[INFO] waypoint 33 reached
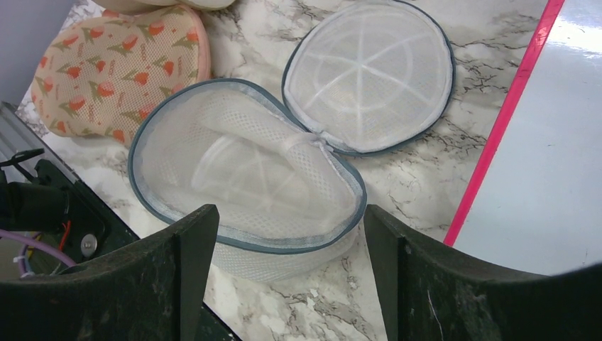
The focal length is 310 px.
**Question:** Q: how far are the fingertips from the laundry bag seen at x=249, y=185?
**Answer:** 130 mm

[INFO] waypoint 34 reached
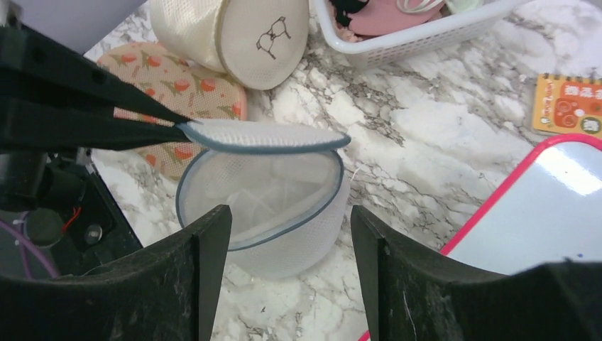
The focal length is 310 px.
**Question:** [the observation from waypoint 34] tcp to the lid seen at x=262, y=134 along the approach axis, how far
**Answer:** 90 mm

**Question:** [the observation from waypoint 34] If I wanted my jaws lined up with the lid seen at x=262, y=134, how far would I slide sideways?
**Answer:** 22 mm to the left

